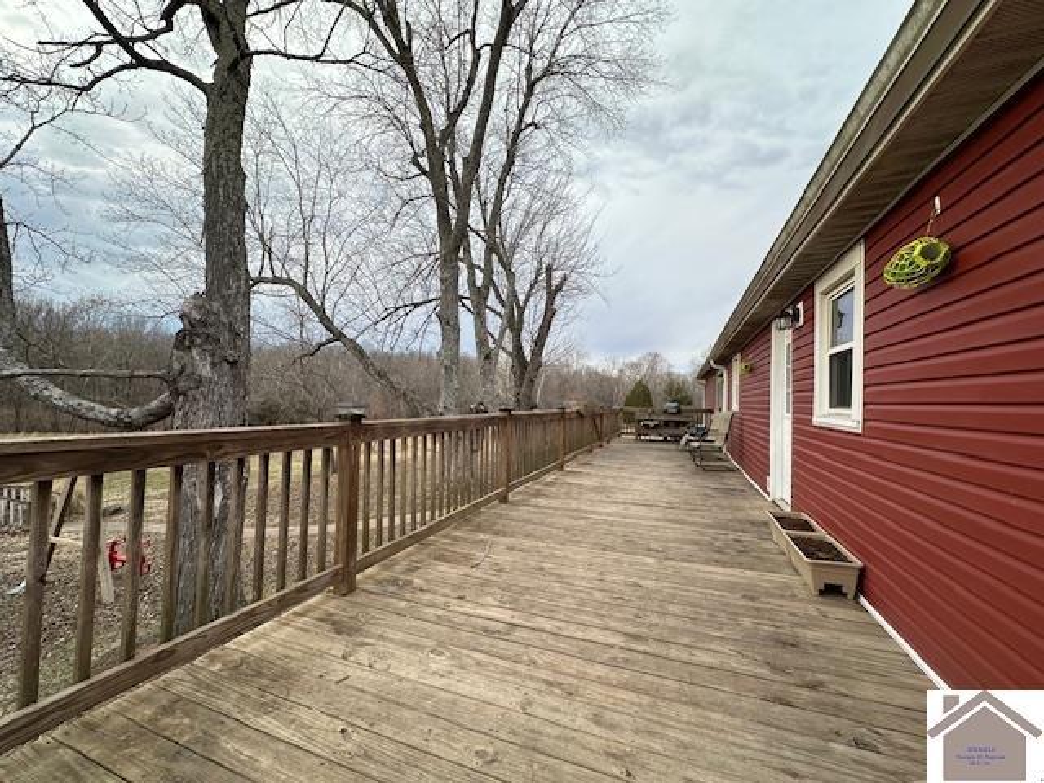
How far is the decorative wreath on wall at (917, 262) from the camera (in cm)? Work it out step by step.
Opposite edges: (891, 287), (944, 239)
Physical span ~ 31.5 cm
Span in the image = sqrt((944 - 891)**2 + (287 - 239)**2) = 72 px
Focal length ~ 430 px
Distance from the camera = focal length * physical span / span in the image = 430 * 31.5 / 72 = 188.1 cm
